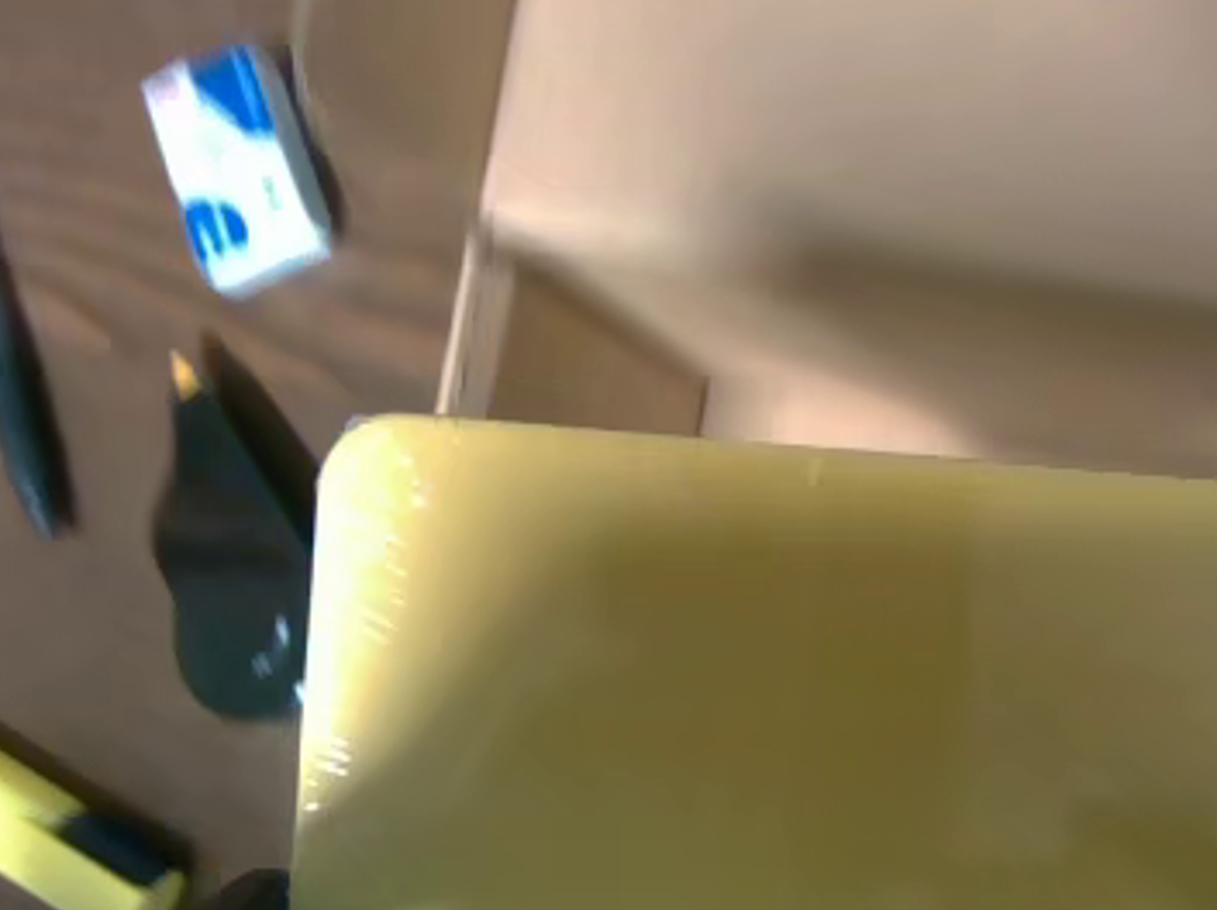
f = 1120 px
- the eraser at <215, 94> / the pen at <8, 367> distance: 97 mm.
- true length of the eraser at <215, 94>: 58 mm.
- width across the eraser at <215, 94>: 34 mm.
